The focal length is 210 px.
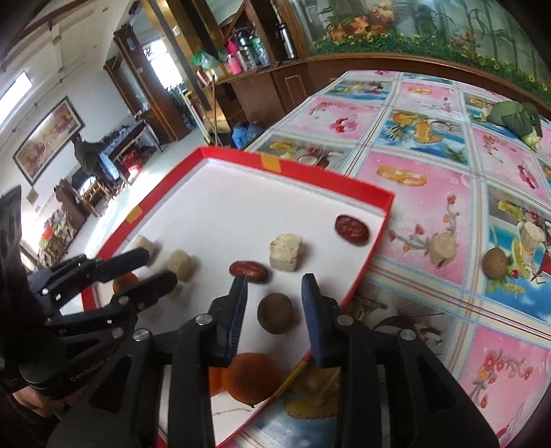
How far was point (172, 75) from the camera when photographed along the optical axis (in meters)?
2.65

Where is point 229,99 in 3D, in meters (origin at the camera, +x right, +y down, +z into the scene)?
(-0.415, -1.227, 1.736)

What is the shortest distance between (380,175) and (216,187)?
7.18 inches

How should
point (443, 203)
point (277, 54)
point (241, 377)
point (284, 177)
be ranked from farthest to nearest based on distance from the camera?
point (277, 54), point (284, 177), point (443, 203), point (241, 377)

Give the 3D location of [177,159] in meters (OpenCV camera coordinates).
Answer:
(-1.295, -0.923, 2.574)

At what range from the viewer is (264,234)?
178 mm

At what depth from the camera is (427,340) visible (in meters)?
0.09

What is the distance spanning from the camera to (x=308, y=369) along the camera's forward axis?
0.11m

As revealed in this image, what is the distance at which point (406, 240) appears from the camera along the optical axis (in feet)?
0.46

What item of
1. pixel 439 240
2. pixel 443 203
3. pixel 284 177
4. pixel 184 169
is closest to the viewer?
pixel 439 240

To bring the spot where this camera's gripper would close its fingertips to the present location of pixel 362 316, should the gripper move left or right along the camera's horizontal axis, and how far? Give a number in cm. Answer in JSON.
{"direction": "right", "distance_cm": 5.6}

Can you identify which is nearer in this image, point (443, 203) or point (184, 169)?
point (443, 203)

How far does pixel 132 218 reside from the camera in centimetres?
23.3

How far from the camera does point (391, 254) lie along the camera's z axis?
0.14 metres

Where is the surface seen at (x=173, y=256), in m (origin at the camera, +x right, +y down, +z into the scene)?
(-0.086, 0.025, 0.168)

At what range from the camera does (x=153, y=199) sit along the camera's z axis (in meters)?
0.25

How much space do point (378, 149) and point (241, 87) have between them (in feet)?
4.89

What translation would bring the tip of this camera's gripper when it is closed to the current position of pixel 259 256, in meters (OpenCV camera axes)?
(-0.012, -0.013, 0.036)

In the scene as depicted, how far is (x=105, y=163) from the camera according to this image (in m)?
2.31

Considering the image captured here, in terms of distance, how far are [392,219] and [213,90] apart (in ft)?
5.73

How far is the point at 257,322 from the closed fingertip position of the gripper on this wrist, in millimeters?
30

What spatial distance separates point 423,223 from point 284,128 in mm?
236

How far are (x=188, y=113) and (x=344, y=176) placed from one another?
13.104 ft

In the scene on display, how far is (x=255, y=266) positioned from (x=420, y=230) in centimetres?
13.1

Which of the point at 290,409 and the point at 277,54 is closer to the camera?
the point at 290,409

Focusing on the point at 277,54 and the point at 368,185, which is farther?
the point at 277,54

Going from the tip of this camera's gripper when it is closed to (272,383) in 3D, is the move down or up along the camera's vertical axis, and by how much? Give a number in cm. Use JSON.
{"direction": "down", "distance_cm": 4.3}
